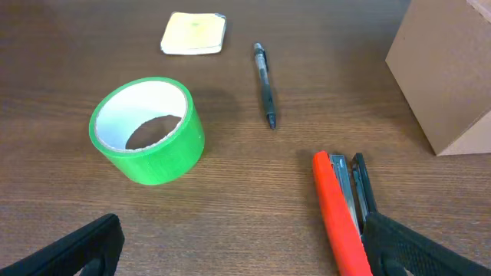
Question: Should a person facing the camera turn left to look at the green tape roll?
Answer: no

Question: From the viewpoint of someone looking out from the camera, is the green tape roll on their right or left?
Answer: left

